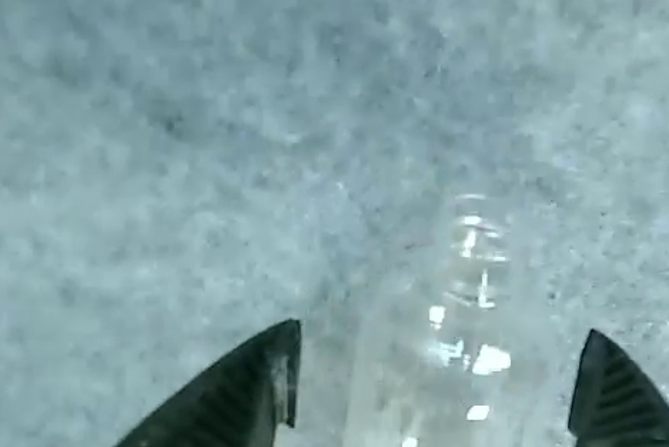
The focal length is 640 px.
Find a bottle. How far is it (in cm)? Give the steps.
Location: (451, 380)
Edges: (353, 372), (544, 397)
Size in pixels = √((544 - 353)² + (397 - 372)²) = 193 px
True size ≈ 4.8 cm
Distance = focal length · true size / size in pixels = 640 · 4.8 / 193 = 15.9 cm
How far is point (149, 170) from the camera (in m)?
0.14
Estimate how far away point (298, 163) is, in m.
0.14
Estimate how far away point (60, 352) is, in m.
0.17
